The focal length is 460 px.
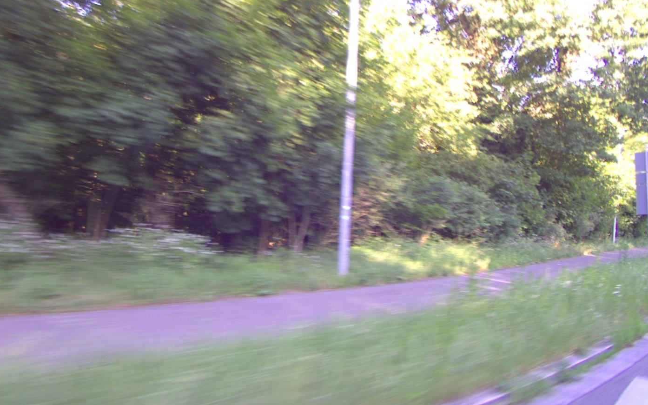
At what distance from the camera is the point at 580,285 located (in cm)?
864

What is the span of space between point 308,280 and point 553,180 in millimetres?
23537

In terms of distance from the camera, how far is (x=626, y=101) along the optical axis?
22371 mm

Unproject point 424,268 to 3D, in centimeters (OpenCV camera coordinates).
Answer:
(254, 164, 1216)

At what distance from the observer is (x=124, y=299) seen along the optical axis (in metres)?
6.53

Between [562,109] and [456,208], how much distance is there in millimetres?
13304

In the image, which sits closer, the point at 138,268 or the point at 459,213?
the point at 138,268

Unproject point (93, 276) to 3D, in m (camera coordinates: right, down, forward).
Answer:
(-3.83, 1.17, 7.24)

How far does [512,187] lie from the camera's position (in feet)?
67.2

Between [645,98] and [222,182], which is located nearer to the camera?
[222,182]

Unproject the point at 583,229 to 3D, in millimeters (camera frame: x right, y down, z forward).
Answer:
(15473, 1652, 29680)

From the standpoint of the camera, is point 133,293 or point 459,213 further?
point 459,213

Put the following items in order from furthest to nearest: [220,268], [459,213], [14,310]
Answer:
[459,213] > [220,268] > [14,310]

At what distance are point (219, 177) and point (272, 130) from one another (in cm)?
143

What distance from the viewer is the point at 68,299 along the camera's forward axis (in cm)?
601

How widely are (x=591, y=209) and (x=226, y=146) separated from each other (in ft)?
91.7

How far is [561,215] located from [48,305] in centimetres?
2775

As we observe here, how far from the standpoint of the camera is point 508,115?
74.1 ft

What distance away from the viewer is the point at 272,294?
7893 mm

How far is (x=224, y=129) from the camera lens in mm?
8590

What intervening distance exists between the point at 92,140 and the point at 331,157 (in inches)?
199

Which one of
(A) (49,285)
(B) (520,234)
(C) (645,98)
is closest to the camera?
(A) (49,285)

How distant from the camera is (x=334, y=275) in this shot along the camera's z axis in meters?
9.51
